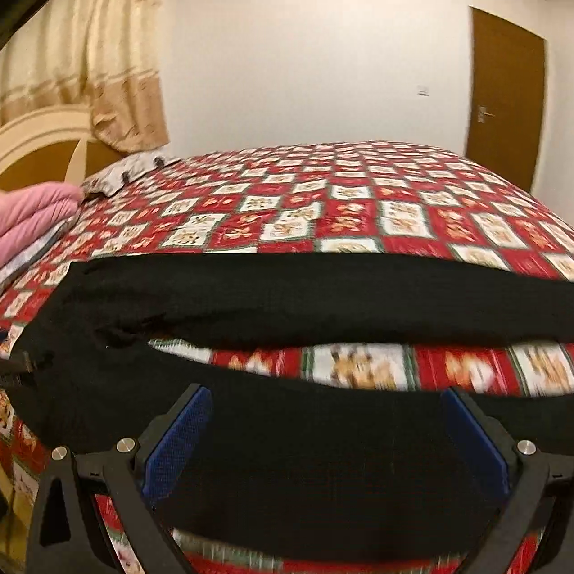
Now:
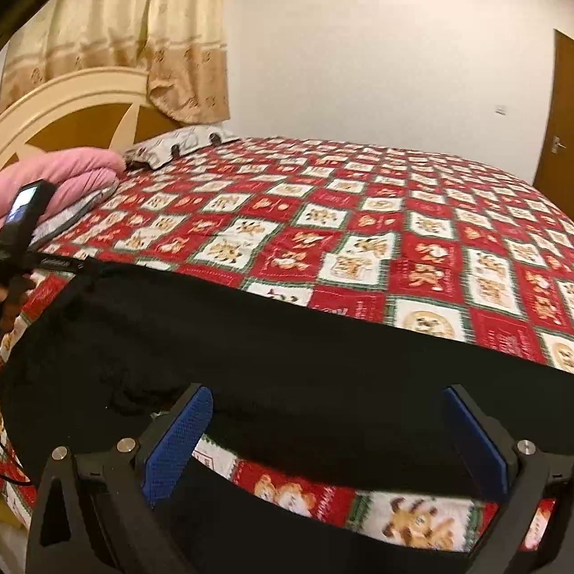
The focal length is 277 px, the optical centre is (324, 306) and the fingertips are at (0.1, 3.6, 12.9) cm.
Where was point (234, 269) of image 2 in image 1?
[195, 246]
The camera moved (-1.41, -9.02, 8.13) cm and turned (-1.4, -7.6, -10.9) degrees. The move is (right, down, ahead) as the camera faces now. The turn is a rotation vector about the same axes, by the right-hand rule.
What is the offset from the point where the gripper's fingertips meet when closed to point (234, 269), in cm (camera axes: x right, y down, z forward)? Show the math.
Same point in image 1: (195, 246)
Lens distortion: too large to triangulate
Depth ≈ 33.5 cm
Right of the camera ≈ -11.3 cm
Down from the camera ≈ -4.6 cm
Offset = (right, down, depth) − fingertips = (-11.3, -4.6, 33.5) − (0.1, 3.6, 12.9) = (-11.4, -8.2, 20.6) cm
Between the fingers? no
